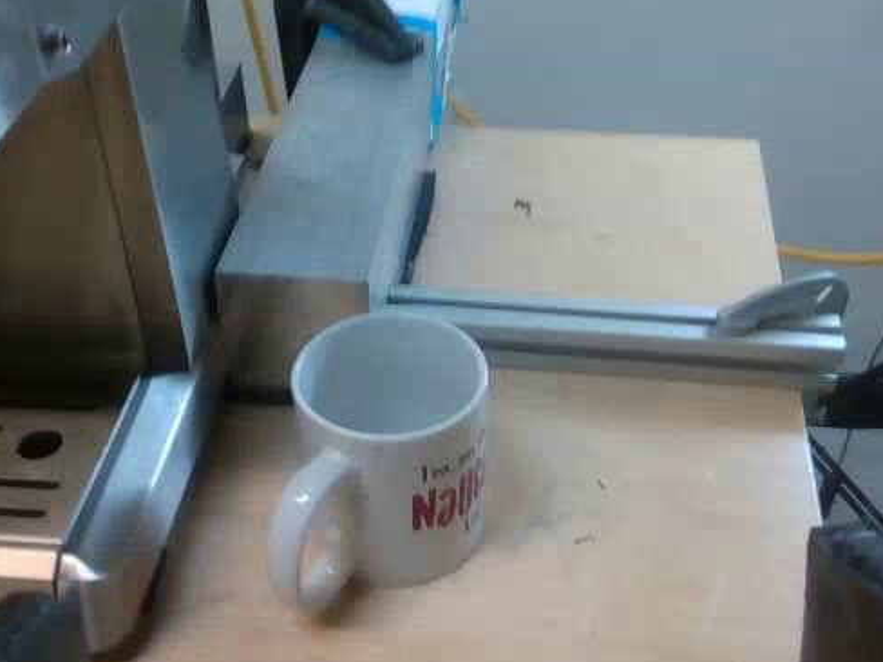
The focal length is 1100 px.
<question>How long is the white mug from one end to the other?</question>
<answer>118 mm.</answer>
